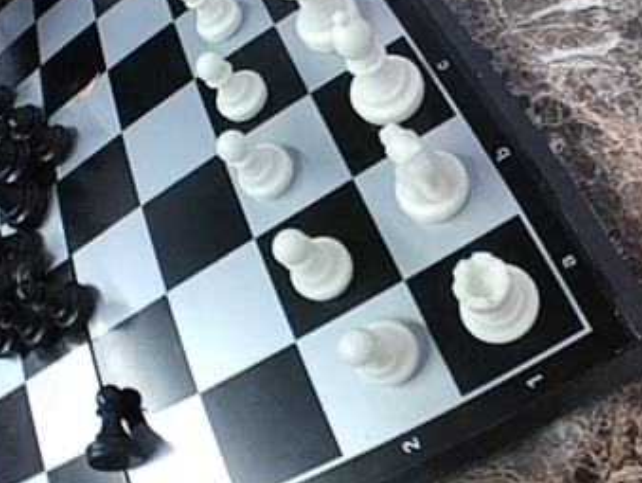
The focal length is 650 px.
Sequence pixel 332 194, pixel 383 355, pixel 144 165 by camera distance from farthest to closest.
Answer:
pixel 144 165, pixel 332 194, pixel 383 355

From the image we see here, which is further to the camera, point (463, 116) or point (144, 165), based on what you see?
point (144, 165)

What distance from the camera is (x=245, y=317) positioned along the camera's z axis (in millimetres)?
170

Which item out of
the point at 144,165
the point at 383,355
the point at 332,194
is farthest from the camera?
the point at 144,165

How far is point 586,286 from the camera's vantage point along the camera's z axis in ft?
0.445

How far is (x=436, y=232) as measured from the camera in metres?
0.155

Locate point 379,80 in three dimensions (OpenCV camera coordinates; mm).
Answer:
(15, -42, 167)

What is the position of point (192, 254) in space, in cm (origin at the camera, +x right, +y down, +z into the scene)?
(-3.7, 0.4, 18.3)

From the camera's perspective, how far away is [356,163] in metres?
0.169

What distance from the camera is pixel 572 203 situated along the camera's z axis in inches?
5.65

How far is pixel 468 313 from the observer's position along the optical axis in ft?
0.463

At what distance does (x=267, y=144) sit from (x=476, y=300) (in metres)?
0.074

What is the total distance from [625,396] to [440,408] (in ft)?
0.150

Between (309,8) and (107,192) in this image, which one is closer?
(309,8)

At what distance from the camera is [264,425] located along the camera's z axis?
0.159m

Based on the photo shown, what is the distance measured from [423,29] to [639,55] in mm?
62

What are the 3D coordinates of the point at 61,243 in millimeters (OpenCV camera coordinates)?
(-88, 1, 208)

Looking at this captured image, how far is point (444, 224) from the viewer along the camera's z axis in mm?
154

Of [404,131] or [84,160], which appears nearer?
[404,131]

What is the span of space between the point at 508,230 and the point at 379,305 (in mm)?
36

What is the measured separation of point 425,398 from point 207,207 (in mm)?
84

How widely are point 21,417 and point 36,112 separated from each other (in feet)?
0.375

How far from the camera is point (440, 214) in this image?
153 mm
